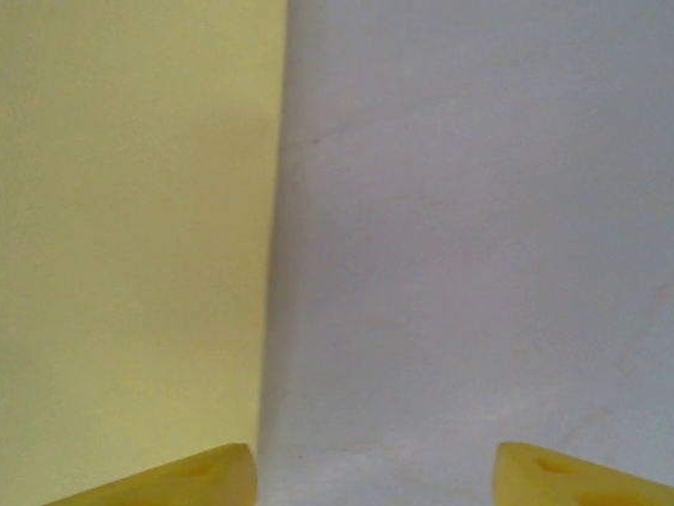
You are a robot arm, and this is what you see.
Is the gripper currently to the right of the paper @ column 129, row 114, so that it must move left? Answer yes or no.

yes

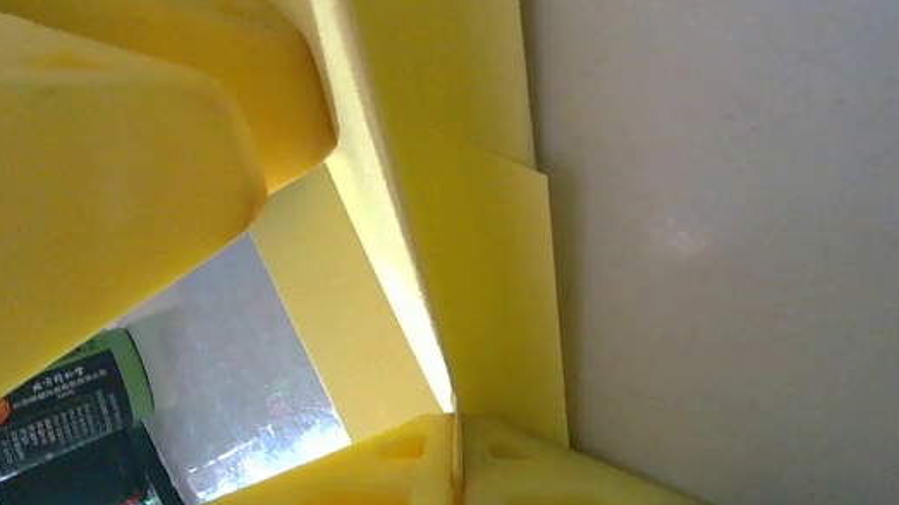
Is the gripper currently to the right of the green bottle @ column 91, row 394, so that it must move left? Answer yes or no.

yes

